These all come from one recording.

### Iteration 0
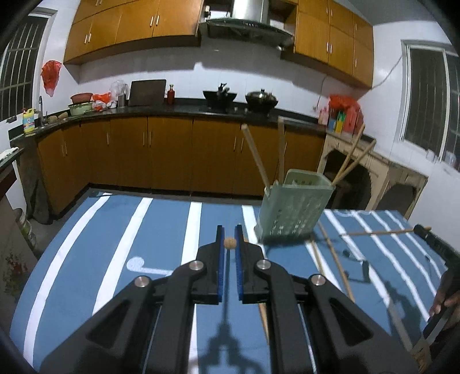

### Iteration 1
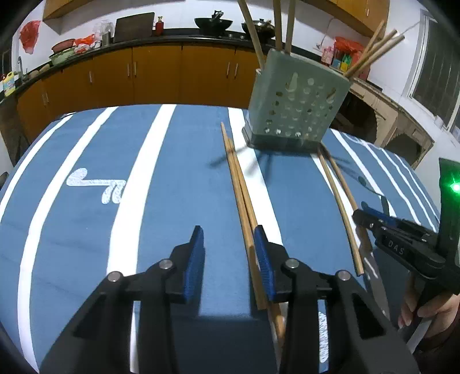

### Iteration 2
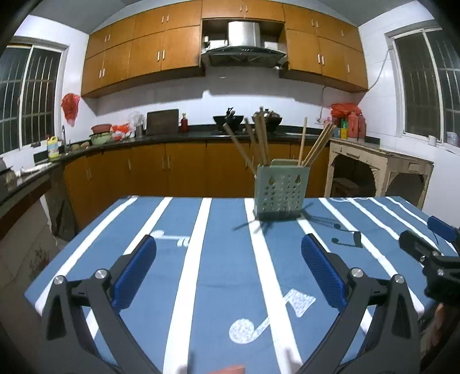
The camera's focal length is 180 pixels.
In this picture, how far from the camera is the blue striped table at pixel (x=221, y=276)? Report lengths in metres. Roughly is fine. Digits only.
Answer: 0.3
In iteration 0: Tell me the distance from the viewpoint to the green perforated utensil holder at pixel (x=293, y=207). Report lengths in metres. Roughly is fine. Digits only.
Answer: 0.3
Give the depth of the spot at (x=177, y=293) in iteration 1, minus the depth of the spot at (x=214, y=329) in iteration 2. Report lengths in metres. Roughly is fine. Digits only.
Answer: -0.1
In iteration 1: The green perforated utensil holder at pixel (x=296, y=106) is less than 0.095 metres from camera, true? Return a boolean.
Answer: false
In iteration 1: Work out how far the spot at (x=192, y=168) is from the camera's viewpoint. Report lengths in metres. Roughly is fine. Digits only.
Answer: 0.2
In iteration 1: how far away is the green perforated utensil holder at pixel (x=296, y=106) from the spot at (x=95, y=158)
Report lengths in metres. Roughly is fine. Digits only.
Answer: 0.3
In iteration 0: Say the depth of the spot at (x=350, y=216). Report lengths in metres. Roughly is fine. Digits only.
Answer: 0.5
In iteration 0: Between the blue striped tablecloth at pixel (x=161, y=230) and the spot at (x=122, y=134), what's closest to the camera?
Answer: blue striped tablecloth at pixel (x=161, y=230)
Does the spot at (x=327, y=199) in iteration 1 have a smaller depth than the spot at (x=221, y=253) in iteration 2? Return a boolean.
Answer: true
